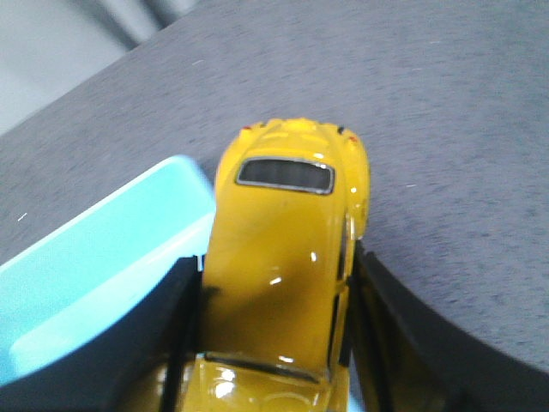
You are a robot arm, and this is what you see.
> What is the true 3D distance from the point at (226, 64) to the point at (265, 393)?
38.1 cm
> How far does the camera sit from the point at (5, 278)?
28.2 cm
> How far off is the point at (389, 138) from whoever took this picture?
38.2 cm
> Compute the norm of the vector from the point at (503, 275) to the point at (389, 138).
14.4 cm
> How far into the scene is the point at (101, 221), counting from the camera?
28.9 cm
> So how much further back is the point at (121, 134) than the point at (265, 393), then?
32.6 cm
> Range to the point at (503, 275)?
33.0 cm
